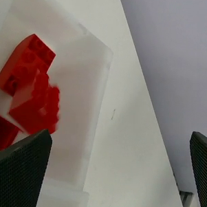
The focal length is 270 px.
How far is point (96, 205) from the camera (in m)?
0.350
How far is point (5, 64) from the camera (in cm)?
24.2
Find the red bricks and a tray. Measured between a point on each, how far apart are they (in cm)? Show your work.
Red bricks: at (33, 102), depth ≈ 21.7 cm
Tray: at (95, 67), depth ≈ 26.3 cm
Offset in the image plane ≈ 5.5 cm
Depth offset = 26.3 - 21.7 = 4.6 cm
Straight-line distance = √(offset in the image plane² + depth offset²) = √(5.5² + 4.6²) = 7.2 cm
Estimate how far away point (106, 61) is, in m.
0.263
